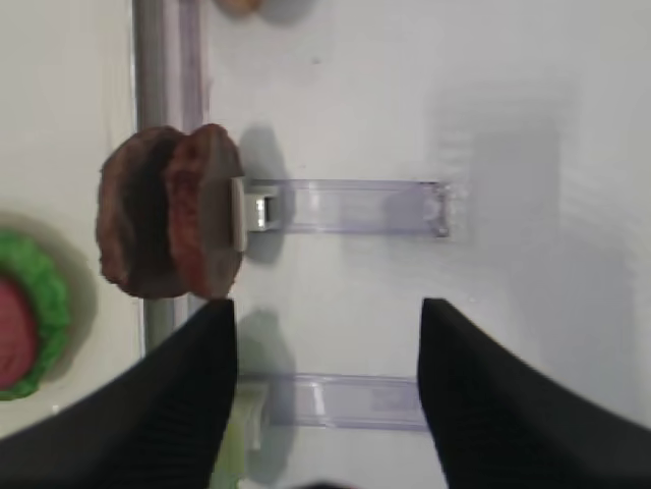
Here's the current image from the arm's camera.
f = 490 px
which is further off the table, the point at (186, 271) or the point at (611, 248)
The point at (186, 271) is higher.

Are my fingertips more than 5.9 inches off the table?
Yes

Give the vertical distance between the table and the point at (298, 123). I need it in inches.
It's 0.0 inches up.

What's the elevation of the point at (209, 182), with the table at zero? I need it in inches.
It's 3.1 inches up.

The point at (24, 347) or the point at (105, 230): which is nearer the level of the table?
The point at (24, 347) is lower.

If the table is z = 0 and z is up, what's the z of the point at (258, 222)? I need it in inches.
Its height is 1.6 inches.

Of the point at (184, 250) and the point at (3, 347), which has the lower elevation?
The point at (3, 347) is lower.

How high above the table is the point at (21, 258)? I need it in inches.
Its height is 0.9 inches.

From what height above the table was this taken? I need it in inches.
It's 12.1 inches up.

